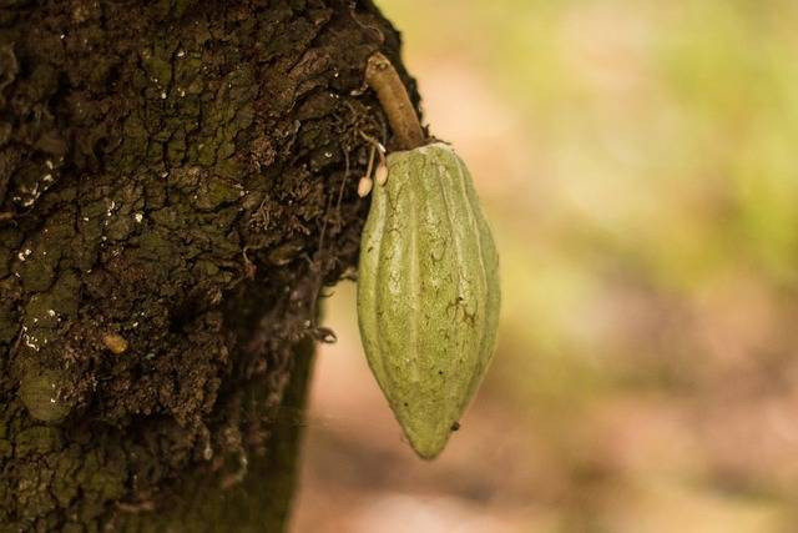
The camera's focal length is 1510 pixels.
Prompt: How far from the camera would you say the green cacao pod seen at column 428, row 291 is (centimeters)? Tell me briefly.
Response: The green cacao pod seen at column 428, row 291 sits 75.5 centimeters from the camera.

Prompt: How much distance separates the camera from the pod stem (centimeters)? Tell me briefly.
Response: In this image, the depth of the pod stem is roughly 77.3 centimeters.

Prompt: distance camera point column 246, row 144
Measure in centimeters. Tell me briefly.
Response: From the lens, point column 246, row 144 is about 73.5 centimeters away.

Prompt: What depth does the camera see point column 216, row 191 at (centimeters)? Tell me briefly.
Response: From where the picture was taken, point column 216, row 191 is about 73.4 centimeters away.

